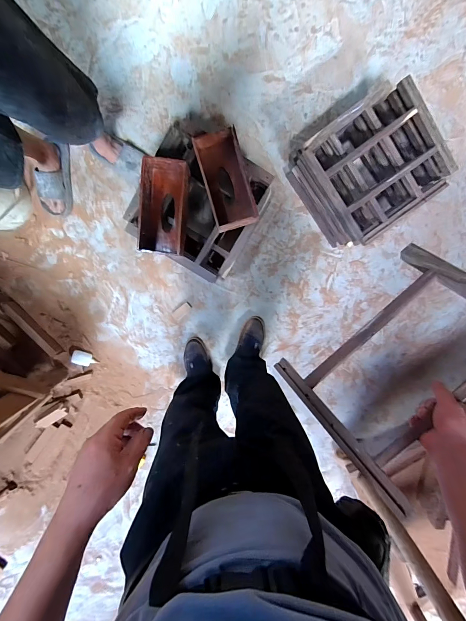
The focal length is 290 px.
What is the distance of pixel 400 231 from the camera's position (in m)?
1.14

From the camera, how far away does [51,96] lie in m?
0.60

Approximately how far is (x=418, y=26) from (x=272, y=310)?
1147 millimetres

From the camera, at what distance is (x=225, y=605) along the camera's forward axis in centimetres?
22.4

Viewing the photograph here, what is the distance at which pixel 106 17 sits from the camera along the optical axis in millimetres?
1019

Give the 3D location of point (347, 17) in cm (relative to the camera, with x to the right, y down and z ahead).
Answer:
(40.5, -103.5, 103.5)

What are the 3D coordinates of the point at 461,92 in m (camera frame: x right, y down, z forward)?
(0.848, -0.809, 1.088)

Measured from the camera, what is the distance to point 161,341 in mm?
1208

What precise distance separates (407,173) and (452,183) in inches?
13.09

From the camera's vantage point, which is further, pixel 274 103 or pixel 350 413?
pixel 350 413

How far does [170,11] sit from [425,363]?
1.65 meters

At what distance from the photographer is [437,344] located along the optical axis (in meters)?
1.24

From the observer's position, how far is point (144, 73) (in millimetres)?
1048

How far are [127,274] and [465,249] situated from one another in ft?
4.45

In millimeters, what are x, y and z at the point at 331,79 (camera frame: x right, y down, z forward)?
(358, -843, 1066)

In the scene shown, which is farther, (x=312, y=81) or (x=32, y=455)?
(x=32, y=455)

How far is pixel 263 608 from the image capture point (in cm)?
22.2

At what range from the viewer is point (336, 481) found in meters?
1.35

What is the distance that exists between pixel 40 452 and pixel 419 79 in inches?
83.02

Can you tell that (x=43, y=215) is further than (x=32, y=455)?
No

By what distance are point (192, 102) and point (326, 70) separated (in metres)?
0.50
